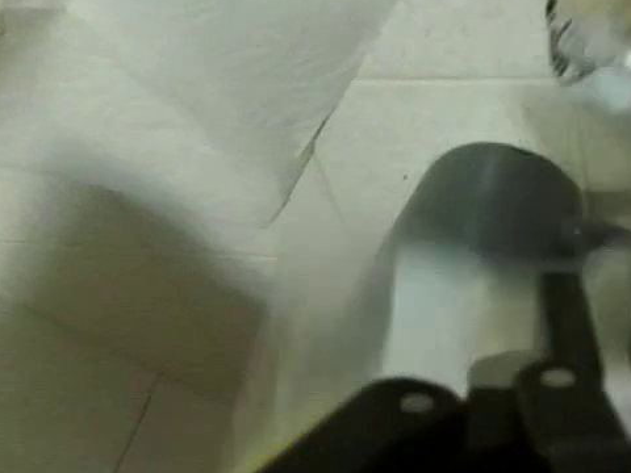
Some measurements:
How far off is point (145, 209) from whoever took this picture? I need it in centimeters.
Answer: It's 45.9 cm away.
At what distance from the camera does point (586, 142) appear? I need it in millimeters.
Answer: Roughly 319 mm from the viewpoint.
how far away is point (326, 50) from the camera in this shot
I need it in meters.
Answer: 0.324 m.
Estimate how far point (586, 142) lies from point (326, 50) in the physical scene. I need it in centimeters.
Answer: They're about 9.3 cm apart.
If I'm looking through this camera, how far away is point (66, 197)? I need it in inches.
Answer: About 18.7 in from the camera.
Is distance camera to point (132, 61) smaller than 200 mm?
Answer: no
